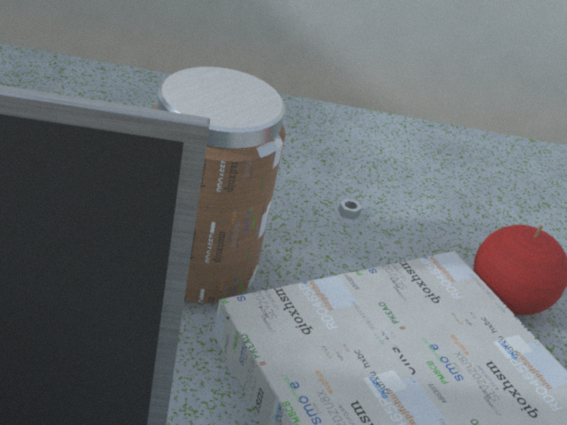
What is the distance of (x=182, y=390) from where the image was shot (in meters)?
0.482

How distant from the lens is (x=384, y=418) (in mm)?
450

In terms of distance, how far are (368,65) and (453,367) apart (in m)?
0.462

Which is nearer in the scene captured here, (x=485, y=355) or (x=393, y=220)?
(x=485, y=355)

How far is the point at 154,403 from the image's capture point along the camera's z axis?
1.243ft

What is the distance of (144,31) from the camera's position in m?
0.862

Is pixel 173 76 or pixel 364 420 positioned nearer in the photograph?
pixel 364 420

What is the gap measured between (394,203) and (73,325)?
0.387 m

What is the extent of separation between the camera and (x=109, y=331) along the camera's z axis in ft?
1.172

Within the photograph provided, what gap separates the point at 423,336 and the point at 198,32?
18.92 inches

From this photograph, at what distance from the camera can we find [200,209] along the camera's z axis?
49.1 cm

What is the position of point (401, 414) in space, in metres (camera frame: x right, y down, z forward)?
(0.067, 0.115, 0.455)

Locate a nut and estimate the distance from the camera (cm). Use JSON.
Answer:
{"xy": [349, 209], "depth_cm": 65.2}

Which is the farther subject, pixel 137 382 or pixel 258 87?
pixel 258 87

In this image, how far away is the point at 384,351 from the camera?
0.493 meters

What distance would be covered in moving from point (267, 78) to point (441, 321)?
17.48 inches

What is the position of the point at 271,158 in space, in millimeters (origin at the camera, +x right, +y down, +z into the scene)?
(-7, -33, 490)

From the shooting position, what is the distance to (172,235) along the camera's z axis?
13.17 inches
